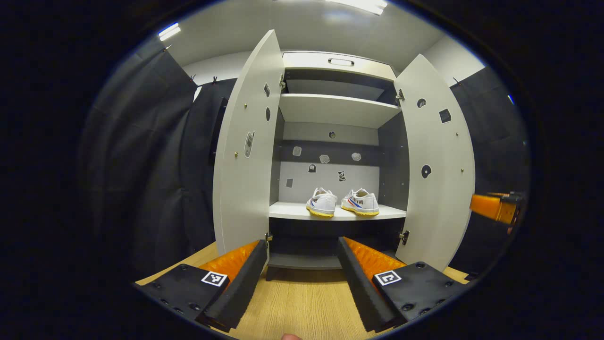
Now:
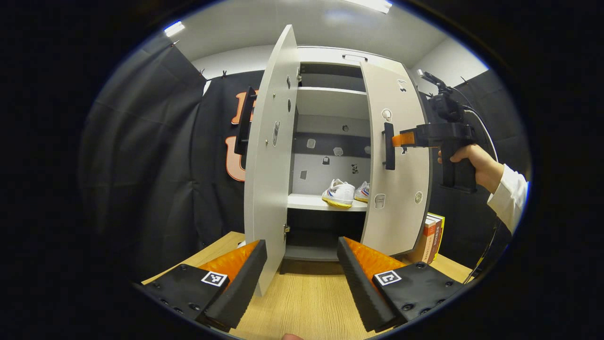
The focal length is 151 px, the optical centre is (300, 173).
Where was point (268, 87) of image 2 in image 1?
[237, 97]
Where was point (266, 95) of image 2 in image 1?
[235, 106]
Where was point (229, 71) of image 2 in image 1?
[219, 77]
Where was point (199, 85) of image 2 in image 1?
[189, 91]
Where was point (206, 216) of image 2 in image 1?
[196, 223]
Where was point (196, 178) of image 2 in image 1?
[186, 185]
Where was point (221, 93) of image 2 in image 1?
[211, 99]
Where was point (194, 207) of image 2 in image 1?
[184, 213]
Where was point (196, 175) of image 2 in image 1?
[185, 182]
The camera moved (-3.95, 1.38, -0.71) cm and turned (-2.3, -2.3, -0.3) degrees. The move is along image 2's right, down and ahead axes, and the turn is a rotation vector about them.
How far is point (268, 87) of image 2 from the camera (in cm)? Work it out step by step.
In image 1: (237, 97)
Lens distortion: too large to triangulate
Estimated depth ≈ 20.1 cm
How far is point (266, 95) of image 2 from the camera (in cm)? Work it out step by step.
In image 1: (235, 106)
Lens distortion: too large to triangulate
Estimated depth ≈ 20.3 cm
